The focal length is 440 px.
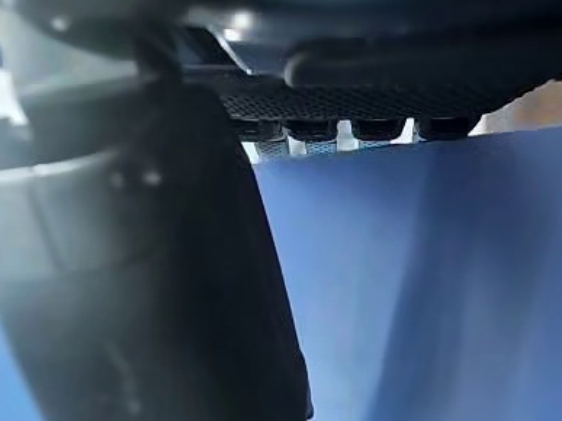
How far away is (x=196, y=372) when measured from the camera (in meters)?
0.057

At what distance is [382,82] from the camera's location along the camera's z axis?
0.068 metres

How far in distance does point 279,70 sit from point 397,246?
59 mm

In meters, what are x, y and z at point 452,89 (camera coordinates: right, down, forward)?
(0.028, -0.020, 0.070)

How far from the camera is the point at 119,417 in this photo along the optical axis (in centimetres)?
5.7

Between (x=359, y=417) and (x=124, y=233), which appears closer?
(x=124, y=233)

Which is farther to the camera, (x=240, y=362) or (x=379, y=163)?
(x=379, y=163)

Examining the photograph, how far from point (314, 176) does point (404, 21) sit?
0.071m

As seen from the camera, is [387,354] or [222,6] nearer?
[222,6]

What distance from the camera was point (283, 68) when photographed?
2.66 inches

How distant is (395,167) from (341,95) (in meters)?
0.044

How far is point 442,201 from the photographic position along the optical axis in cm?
10.9

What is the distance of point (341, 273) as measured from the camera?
0.114 meters

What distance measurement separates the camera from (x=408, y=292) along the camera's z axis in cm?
10.6

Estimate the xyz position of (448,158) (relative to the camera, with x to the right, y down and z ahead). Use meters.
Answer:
(0.043, -0.014, 0.111)

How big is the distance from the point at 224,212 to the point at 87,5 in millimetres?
27

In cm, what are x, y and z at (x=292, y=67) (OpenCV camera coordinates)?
(0.2, -2.0, 6.6)

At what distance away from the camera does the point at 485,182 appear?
106 mm

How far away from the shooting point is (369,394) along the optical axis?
0.103 metres
